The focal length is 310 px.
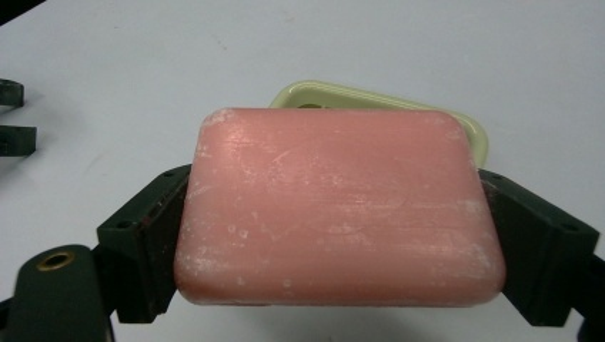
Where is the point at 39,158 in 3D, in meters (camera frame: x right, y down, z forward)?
(-0.207, -0.009, 0.243)

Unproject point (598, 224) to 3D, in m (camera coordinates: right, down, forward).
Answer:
(0.148, 0.027, 0.154)

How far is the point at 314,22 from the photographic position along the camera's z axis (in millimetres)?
296

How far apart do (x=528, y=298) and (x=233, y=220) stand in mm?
67

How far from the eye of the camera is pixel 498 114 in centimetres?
20.2

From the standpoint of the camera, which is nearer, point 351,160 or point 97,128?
point 351,160

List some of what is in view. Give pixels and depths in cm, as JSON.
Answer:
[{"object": "pink soap bar", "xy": [336, 207], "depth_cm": 7.0}]

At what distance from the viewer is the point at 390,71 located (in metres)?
0.241

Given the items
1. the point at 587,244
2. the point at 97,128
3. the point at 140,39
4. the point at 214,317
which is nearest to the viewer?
the point at 587,244

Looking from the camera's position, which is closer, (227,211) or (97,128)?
(227,211)

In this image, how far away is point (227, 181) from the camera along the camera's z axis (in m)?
0.074

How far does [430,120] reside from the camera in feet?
0.272

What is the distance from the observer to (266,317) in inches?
5.99

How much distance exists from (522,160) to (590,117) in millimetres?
56

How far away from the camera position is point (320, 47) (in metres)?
0.271

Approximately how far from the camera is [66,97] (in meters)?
0.289

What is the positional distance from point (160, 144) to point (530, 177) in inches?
9.58
